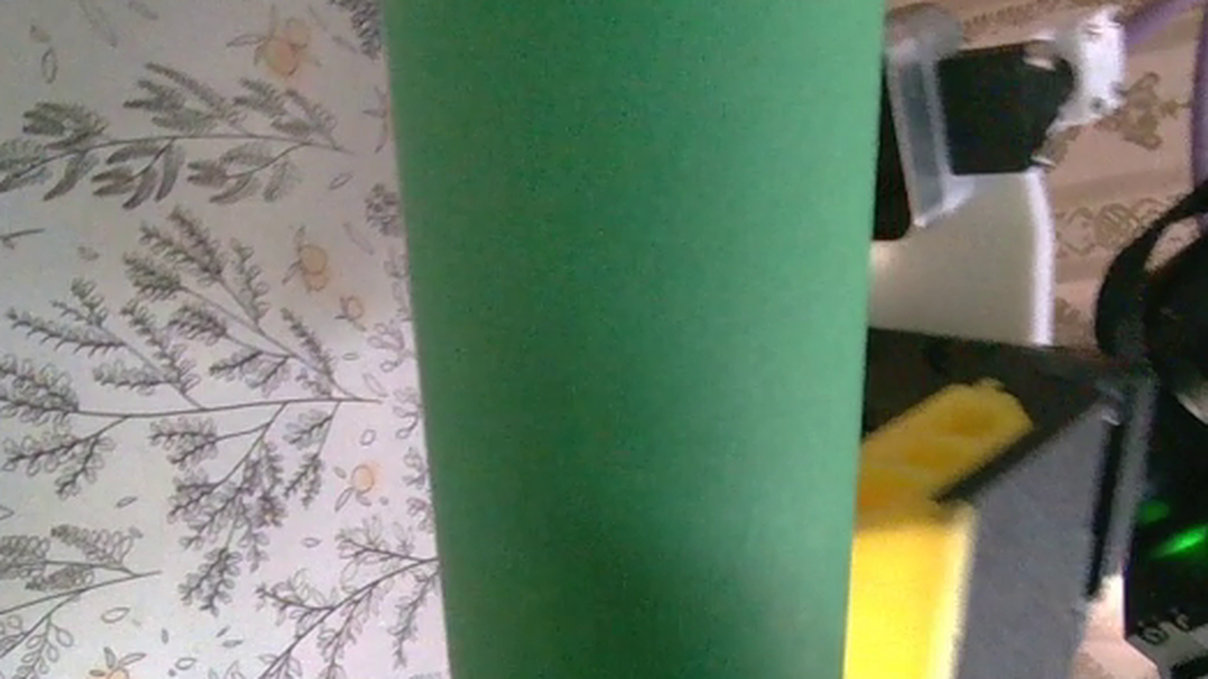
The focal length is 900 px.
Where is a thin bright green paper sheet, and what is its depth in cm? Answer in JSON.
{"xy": [631, 428], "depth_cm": 4.5}
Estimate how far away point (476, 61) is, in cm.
4.1
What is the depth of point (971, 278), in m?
0.186
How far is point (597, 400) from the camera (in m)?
0.044
